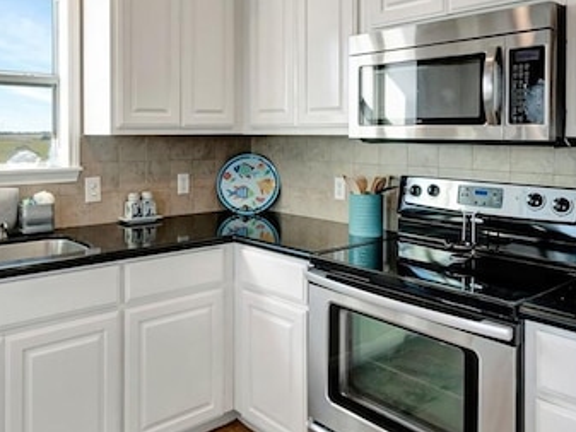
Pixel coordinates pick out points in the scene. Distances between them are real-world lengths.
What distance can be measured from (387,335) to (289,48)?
4.64ft

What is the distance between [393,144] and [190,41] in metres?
1.09

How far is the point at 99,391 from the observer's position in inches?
85.9

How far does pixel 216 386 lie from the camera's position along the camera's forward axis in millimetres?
2545

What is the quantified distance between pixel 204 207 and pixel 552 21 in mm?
2048

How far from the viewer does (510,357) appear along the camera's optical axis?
1.55 meters

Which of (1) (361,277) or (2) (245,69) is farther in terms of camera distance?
(2) (245,69)

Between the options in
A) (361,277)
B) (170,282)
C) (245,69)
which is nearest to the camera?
(361,277)

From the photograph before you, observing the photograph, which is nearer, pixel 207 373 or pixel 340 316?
pixel 340 316

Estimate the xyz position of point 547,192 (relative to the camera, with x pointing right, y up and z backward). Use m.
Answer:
(0.90, 0.09, -2.01)

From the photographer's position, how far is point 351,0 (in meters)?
2.33

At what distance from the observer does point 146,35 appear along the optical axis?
2.55 meters

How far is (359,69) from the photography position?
2.21 m

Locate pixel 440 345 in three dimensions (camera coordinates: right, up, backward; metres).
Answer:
(0.45, -0.39, -1.74)

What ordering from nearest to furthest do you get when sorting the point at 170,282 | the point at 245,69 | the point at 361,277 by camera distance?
the point at 361,277 < the point at 170,282 < the point at 245,69

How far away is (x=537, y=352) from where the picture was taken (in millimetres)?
1514

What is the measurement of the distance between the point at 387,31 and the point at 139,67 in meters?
1.14

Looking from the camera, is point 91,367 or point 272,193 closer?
point 91,367

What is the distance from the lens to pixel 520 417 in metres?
1.55

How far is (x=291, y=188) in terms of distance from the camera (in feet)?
10.2

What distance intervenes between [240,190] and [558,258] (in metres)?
1.73

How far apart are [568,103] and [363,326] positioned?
0.96m

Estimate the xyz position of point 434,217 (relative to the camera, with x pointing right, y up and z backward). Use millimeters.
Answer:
(599, -5, -2349)
